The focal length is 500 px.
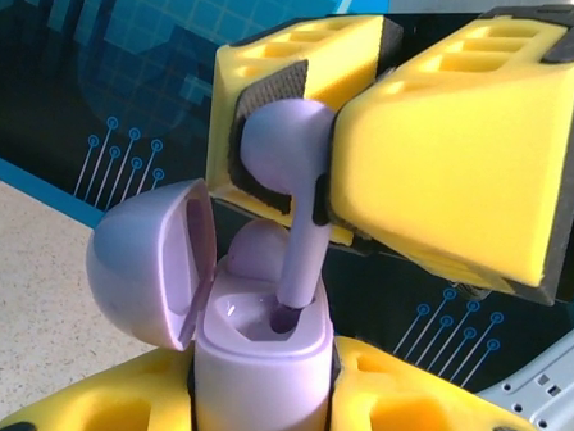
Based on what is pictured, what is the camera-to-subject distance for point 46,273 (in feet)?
1.84

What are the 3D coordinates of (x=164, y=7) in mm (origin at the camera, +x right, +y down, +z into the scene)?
(-163, -277, 638)

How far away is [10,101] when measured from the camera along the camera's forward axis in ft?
2.34

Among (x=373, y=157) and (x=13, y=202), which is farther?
(x=13, y=202)

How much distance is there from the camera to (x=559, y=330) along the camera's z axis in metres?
0.70

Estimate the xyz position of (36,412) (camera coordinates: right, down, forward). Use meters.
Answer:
(-0.033, 0.026, 0.064)

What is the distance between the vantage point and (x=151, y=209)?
0.245ft

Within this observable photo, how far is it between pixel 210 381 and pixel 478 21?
9.1 centimetres

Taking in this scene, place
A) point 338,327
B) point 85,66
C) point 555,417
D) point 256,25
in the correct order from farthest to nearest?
point 338,327, point 85,66, point 256,25, point 555,417

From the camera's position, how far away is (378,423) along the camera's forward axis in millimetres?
71

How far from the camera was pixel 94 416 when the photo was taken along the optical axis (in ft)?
0.22

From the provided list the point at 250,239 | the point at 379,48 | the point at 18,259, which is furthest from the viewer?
the point at 18,259

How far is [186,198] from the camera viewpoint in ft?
0.27

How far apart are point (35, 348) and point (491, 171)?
49.7 centimetres

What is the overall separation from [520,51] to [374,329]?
0.69m

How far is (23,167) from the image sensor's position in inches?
29.44

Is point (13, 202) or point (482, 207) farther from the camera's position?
point (13, 202)

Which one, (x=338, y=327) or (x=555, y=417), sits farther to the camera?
(x=338, y=327)

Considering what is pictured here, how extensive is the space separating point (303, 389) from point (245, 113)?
41 mm

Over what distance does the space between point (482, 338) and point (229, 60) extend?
2.355 feet

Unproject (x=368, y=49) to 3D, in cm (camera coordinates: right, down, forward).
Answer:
(1.9, -3.8, 11.4)

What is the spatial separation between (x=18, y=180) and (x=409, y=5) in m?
0.73

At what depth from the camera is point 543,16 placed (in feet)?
0.34
